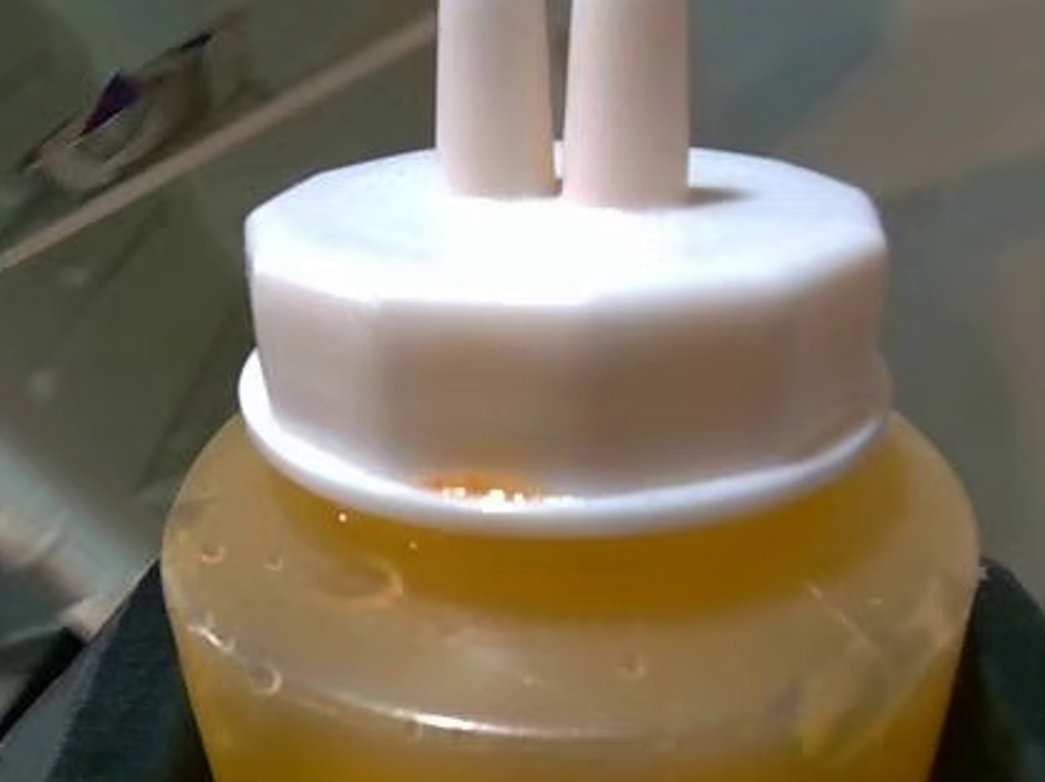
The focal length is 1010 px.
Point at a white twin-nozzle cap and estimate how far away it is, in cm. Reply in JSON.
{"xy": [623, 343], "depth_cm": 5.3}
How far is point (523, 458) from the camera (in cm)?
5.6
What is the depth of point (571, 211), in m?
0.06
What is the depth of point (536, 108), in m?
0.06
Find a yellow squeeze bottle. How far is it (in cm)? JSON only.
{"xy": [478, 485], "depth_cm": 5.6}
